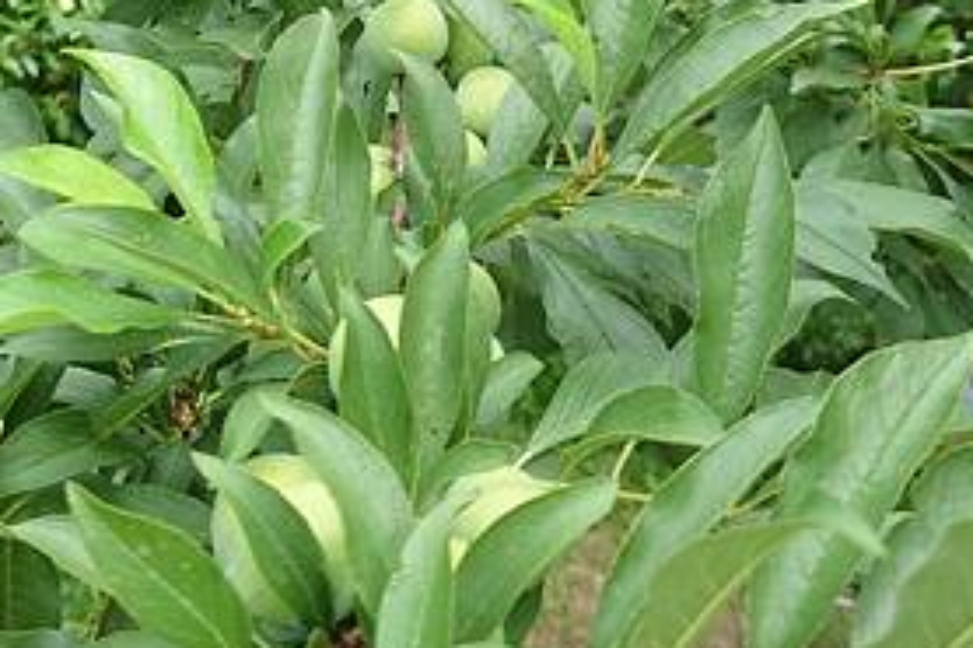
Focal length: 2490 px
depth of the green leaf @ (852, 478)
a) 379 mm b) 592 mm
b
what is distance of the unripe fruit @ (316, 520) to the camera
a) 294 mm b) 631 mm
b
distance the unripe fruit @ (316, 520) and the green leaf @ (852, 478)
a) 79 mm b) 136 mm c) 235 mm d) 46 mm
b
